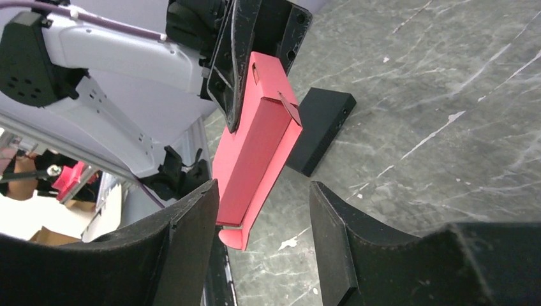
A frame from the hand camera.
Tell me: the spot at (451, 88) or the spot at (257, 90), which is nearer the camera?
It looks like the spot at (257, 90) is nearer.

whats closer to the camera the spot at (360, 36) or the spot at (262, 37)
The spot at (262, 37) is closer.

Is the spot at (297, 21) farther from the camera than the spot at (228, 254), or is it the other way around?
the spot at (228, 254)

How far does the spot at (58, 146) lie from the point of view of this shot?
The camera is 73 cm from the spot at (58, 146).

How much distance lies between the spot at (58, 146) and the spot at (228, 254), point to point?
My estimate is 58 cm.

